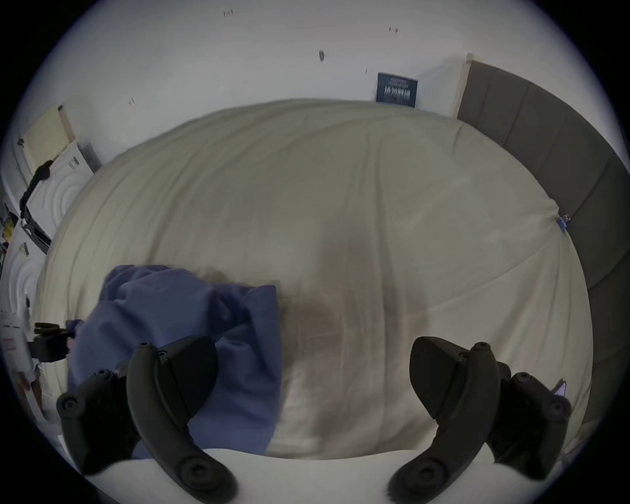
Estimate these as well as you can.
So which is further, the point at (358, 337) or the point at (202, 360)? point at (358, 337)
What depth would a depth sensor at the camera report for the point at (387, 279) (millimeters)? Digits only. 154
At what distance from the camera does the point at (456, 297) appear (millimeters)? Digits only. 137
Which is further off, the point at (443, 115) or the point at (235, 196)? point at (443, 115)
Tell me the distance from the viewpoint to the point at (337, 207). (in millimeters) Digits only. 200
